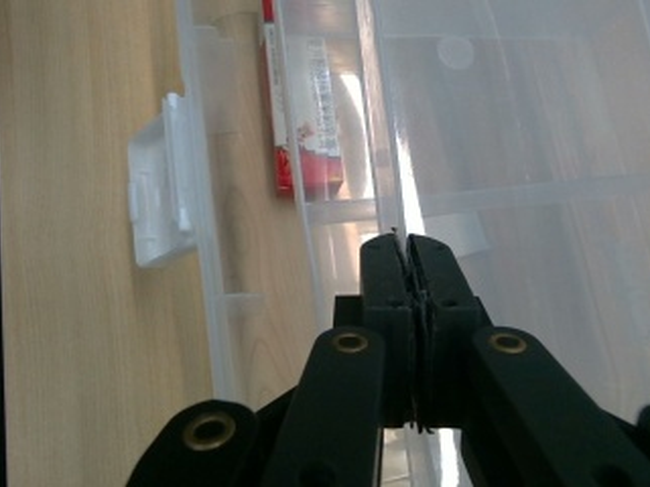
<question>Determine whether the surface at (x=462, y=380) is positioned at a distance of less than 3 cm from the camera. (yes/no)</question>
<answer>no</answer>
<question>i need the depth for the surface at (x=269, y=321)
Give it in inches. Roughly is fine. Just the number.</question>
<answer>11</answer>
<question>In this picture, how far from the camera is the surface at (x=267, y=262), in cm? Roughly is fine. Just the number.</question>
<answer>28</answer>
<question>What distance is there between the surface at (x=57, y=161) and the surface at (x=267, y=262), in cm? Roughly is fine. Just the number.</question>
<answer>14</answer>
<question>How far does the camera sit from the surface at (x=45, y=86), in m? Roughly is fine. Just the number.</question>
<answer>0.29</answer>
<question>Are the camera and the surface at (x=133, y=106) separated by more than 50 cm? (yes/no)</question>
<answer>no</answer>
